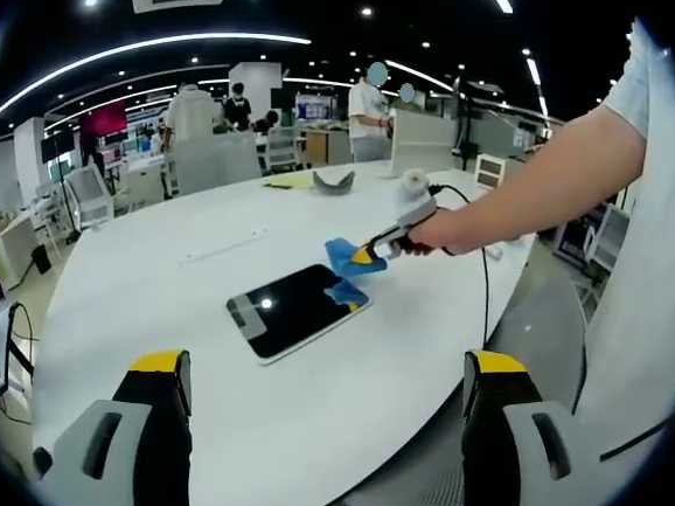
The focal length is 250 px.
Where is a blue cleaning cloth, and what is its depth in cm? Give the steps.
Pixel: (339, 250)
Opposite edges: (326, 249), (372, 273)
Size in pixels = √((372 − 326)² + (273 − 249)²) = 52 px
Physical size ≈ 10.0 cm
Depth = focal length × physical size ÷ size in pixels = 250 × 10.0 ÷ 52 = 48.1 cm
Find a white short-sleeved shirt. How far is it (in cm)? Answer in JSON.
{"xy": [368, 102], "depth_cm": 158.6}
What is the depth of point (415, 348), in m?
0.355
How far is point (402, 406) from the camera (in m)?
0.270
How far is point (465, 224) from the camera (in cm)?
30.8
